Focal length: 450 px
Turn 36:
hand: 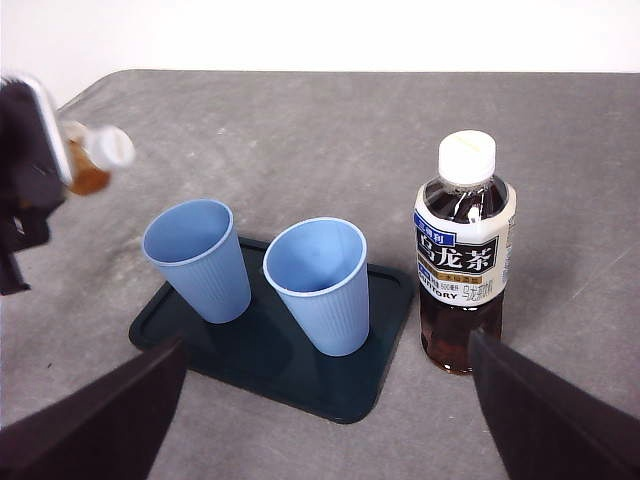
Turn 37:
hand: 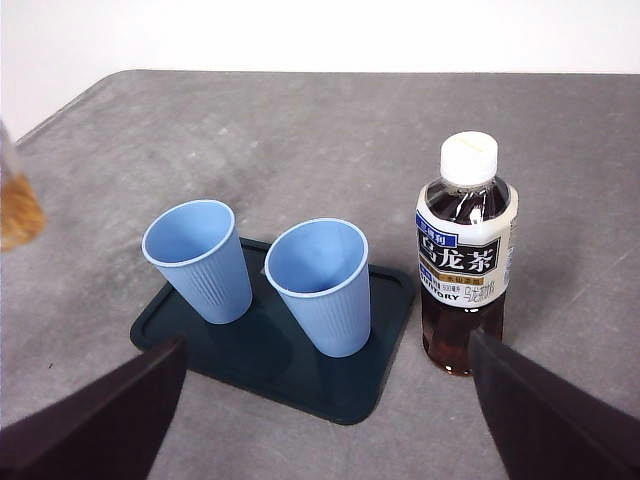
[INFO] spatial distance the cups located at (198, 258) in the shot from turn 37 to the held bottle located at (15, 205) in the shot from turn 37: 5 inches
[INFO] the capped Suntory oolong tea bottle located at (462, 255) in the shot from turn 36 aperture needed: 2 inches
